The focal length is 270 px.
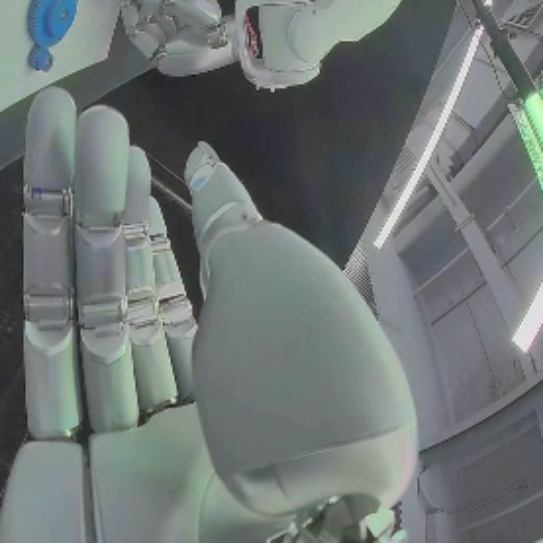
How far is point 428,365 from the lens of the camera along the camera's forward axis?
209.3 centimetres

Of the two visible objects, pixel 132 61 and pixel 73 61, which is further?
pixel 132 61

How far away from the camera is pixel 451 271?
2.442 metres

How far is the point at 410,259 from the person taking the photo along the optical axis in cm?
293.2

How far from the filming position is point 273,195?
128.6 cm

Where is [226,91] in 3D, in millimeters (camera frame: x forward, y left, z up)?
(1005, 176, 612)

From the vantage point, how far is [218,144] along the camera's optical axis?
1.101 metres

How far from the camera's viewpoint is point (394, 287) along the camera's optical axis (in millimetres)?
2424

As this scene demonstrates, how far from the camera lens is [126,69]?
386mm

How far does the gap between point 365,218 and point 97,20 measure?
1.404 metres

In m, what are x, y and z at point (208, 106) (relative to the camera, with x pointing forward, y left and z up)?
(1.010, 0.253, 0.560)

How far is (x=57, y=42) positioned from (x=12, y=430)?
2.190 ft

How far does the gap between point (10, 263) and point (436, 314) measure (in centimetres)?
309.6

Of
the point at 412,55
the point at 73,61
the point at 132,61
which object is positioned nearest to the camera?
the point at 73,61

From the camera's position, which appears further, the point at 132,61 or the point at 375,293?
the point at 375,293

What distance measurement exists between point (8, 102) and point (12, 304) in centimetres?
58.3

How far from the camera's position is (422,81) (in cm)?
114.9
